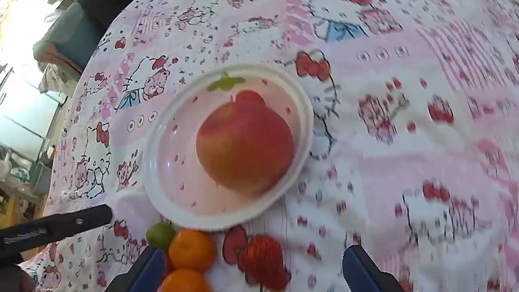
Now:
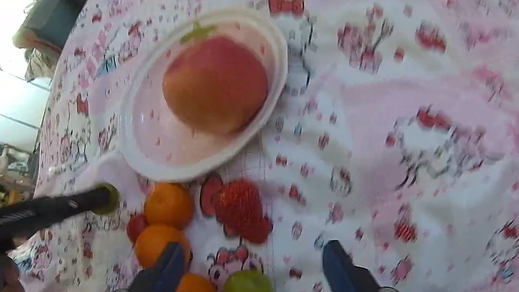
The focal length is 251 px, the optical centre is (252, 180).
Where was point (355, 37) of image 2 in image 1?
[374, 108]
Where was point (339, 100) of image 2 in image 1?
[357, 170]
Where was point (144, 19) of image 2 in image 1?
[169, 55]
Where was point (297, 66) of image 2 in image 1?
[321, 132]
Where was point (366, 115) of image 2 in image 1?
[379, 186]
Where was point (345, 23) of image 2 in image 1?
[366, 94]
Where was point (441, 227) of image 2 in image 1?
[435, 284]
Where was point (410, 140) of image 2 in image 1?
[414, 211]
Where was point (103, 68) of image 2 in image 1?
[126, 100]
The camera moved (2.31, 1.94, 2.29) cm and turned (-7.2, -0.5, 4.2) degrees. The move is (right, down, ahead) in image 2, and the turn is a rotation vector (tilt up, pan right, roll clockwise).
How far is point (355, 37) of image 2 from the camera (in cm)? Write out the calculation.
Match in image 1: (374, 108)
Lens distortion: too large to triangulate
Depth: about 17.3 cm
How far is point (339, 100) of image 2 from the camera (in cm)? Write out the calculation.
Match in image 1: (357, 170)
Lens distortion: too large to triangulate
Depth: about 17.0 cm
